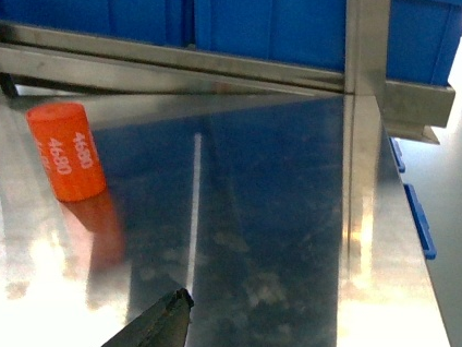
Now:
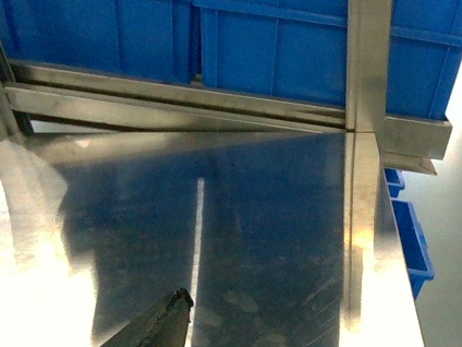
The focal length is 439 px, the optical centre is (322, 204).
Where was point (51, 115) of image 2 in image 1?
[36, 76]
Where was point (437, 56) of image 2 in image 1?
[440, 16]
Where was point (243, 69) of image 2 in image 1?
[238, 31]
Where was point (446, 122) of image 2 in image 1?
[449, 88]
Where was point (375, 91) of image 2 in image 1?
[375, 52]
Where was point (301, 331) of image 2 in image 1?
[296, 269]
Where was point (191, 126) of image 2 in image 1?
[183, 88]
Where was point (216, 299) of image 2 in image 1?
[204, 240]
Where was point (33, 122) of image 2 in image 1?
[17, 86]
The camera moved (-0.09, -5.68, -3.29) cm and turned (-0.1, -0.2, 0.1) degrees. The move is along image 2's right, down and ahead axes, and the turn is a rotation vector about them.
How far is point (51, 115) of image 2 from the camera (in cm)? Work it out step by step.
Match in image 1: (36, 76)
Lens distortion: small
Corrected for the turn = (36, 76) rotated by (0.1, 0.2, -0.1) degrees = (38, 76)
Shift in y = 76 - 115 = -39 px
Pixels from centre = 76 - 204 = -128 px
Depth = (focal length * move down - pixels from centre * move ahead) / shift = (439 * (-5.68) - (-128) * (-3.29)) / (-39) = (-2493.52 - 421.12) / (-39) = -2914.64 / (-39) = 74.7 cm
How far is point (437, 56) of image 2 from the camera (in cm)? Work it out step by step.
Match in image 1: (440, 16)
Lens distortion: small
Corrected for the turn = (440, 16) rotated by (0.1, 0.2, -0.1) degrees = (441, 15)
Shift in y = 15 - 56 = -41 px
Pixels from centre = 15 - 204 = -189 px
Depth = (focal length * move down - pixels from centre * move ahead) / shift = (439 * (-5.68) - (-189) * (-3.29)) / (-41) = (-2493.52 - 621.81) / (-41) = -3115.33 / (-41) = 76.0 cm
